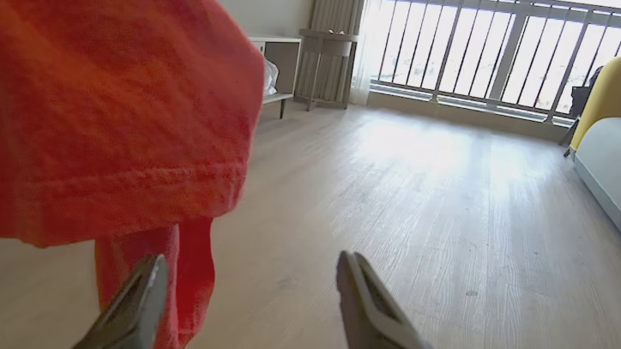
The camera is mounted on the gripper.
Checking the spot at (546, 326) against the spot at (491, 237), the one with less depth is the spot at (546, 326).
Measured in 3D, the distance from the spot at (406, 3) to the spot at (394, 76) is 0.57 metres.
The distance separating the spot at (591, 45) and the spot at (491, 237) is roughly 2.45 metres.
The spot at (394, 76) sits 3.77 metres from the camera.
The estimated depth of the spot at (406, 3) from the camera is 3.58 metres.
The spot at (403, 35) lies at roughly 3.67 metres from the camera.
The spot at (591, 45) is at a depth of 3.28 metres.
